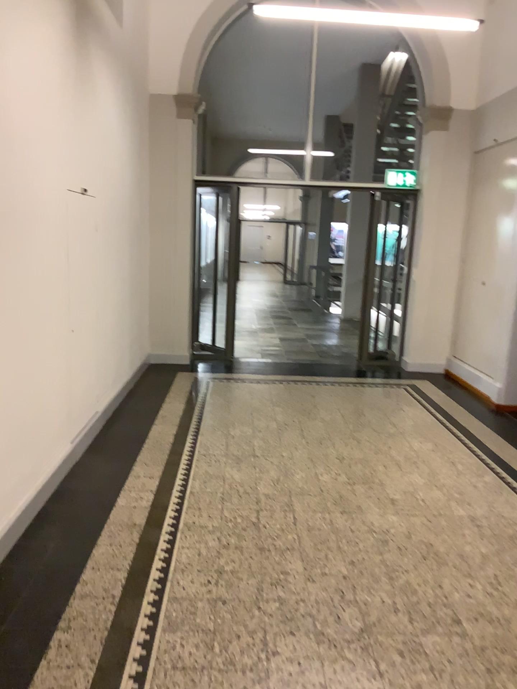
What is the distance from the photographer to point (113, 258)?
4.64 metres

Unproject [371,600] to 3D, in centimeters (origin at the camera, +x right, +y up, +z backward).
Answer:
(49, -113, -246)

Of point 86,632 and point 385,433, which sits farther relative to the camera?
point 385,433

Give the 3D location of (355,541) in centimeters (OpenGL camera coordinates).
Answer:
(50, -105, -294)

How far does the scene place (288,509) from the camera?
128 inches

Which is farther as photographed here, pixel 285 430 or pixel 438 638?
pixel 285 430

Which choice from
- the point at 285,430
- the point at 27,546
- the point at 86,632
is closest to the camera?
the point at 86,632

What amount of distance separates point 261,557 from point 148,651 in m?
0.78

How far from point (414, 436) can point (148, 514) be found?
236cm

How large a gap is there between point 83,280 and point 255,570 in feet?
7.05

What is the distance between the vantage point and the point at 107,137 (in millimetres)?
4262

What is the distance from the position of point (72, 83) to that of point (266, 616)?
3.01 metres

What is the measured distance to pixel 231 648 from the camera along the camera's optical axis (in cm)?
213

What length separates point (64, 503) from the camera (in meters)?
3.15

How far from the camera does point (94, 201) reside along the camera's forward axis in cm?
393

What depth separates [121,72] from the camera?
15.6ft

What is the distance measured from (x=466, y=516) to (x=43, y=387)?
245 cm

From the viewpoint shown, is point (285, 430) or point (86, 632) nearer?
point (86, 632)

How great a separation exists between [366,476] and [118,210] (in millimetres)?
2909

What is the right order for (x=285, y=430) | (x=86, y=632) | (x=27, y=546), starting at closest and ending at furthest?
(x=86, y=632)
(x=27, y=546)
(x=285, y=430)

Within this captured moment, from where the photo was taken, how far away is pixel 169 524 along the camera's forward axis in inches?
119

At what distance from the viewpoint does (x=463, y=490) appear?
3.61 meters

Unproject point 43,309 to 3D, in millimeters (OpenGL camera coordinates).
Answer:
(-1123, 144, -2998)
